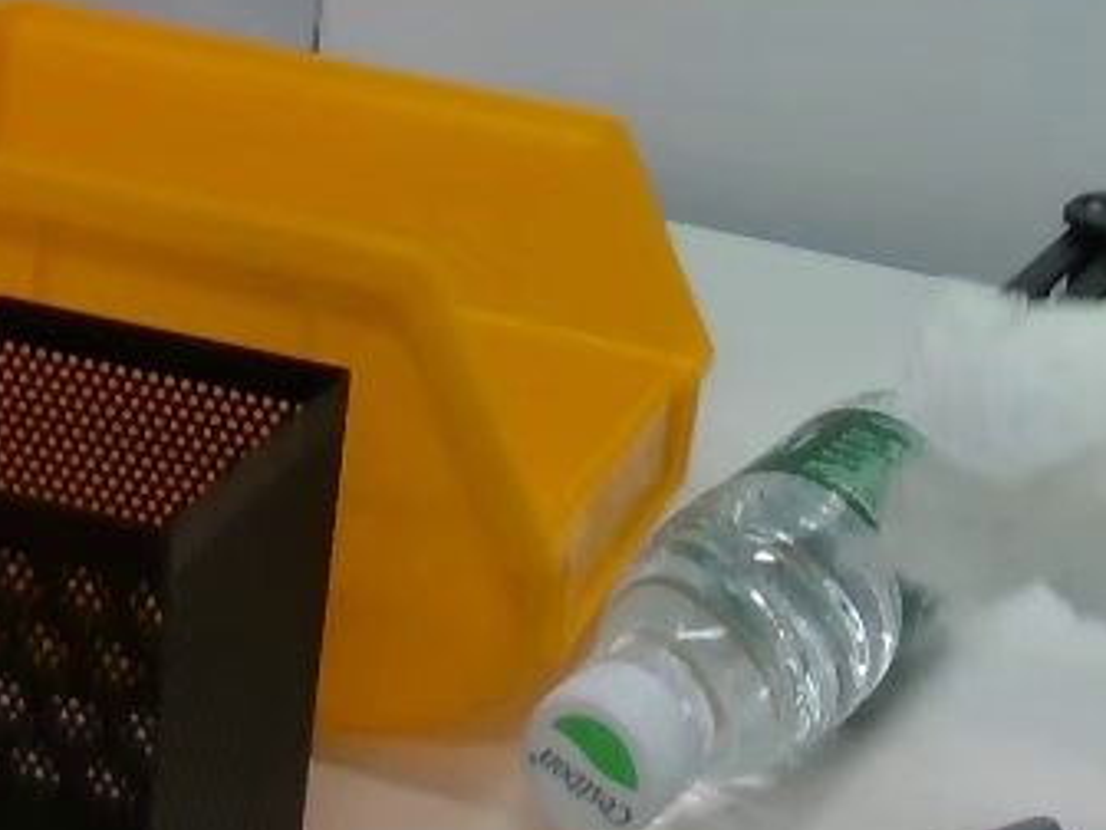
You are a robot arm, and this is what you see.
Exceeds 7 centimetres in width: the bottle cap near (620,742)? No.
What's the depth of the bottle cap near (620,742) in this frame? That's 39.5 centimetres.
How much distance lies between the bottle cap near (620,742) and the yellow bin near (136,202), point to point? About 15.0 centimetres apart.
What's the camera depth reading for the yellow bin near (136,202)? Its depth is about 42.1 centimetres.
